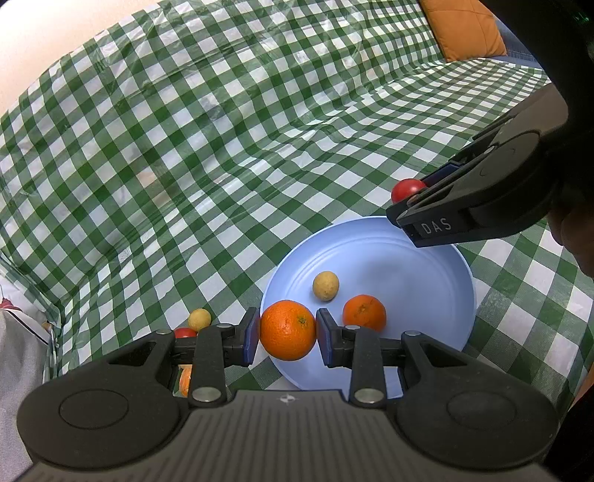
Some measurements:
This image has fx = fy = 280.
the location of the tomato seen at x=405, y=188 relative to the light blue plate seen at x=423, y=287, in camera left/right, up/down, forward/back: 43 mm to the left, 85 mm up and 50 mm back
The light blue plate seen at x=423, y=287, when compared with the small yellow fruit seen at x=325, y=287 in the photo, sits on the right.
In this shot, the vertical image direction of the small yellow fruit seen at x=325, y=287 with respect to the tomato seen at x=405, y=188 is down.
